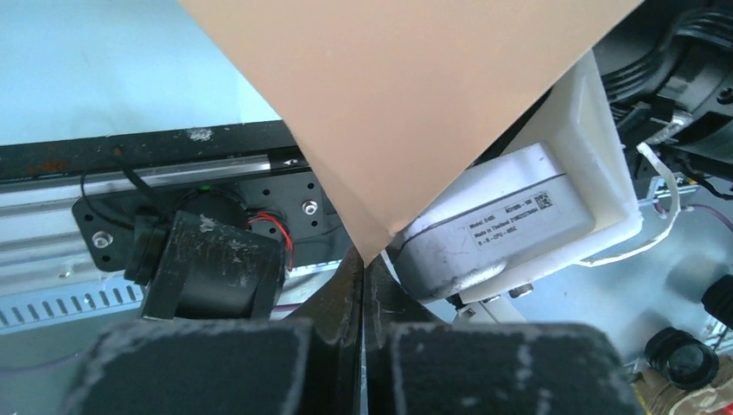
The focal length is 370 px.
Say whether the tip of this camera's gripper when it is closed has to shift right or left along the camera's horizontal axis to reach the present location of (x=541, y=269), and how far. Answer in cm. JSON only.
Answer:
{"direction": "right", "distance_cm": 4.3}

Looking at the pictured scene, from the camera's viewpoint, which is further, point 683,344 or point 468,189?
point 683,344

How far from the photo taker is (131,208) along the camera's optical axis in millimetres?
308

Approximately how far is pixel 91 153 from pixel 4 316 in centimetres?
16.8

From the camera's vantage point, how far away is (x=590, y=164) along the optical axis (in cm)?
8.5

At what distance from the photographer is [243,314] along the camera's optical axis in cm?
21.5

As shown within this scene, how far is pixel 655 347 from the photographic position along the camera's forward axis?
2.296 ft

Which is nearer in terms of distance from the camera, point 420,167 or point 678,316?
point 420,167

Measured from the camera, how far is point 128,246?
0.319 meters

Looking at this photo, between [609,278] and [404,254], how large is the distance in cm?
62.0

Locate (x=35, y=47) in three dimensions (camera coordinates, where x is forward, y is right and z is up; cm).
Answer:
(25.0, -22.5, 10.9)

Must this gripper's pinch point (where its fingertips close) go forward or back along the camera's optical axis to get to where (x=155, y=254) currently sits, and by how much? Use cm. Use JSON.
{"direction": "forward", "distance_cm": 5.9}

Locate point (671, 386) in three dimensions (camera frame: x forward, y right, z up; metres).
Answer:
(0.714, 0.588, -0.345)

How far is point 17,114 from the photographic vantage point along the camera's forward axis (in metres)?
0.263

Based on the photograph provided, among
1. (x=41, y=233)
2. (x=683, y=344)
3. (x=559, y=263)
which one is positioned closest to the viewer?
(x=559, y=263)

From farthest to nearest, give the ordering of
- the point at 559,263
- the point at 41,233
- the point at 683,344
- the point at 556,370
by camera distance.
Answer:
the point at 683,344, the point at 41,233, the point at 559,263, the point at 556,370

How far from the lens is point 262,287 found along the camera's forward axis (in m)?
0.224

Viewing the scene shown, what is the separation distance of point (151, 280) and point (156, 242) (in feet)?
0.075

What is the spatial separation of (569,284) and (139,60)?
59.5cm

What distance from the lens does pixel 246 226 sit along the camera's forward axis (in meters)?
0.318

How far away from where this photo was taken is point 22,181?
0.950 feet

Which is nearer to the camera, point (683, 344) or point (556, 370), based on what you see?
point (556, 370)

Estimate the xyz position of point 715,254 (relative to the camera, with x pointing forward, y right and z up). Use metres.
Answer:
(0.647, 0.610, -0.080)

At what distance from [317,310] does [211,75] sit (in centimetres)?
26.7

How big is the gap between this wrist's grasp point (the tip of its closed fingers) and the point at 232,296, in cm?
10.5

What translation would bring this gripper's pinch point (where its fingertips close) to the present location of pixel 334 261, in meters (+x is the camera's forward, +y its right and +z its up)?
(0.249, -0.034, -0.038)

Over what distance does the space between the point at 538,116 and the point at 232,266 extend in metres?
0.181
